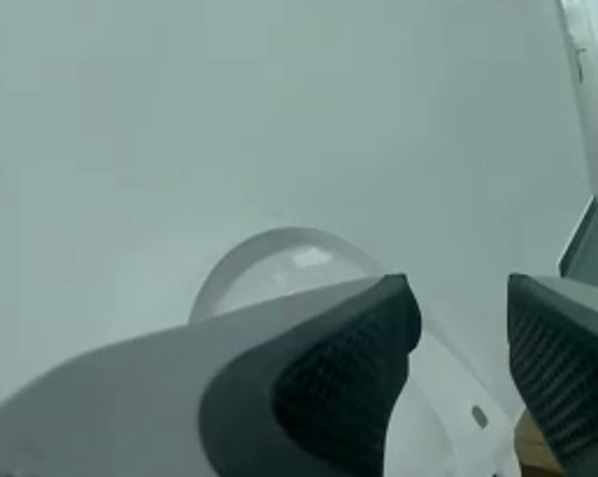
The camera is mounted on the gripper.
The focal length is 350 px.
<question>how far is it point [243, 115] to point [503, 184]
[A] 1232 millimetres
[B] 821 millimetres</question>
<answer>[B]</answer>
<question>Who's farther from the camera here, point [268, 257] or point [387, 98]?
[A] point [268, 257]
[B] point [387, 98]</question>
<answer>[B]</answer>
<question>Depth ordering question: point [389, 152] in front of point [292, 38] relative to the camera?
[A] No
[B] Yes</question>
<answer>[A]</answer>
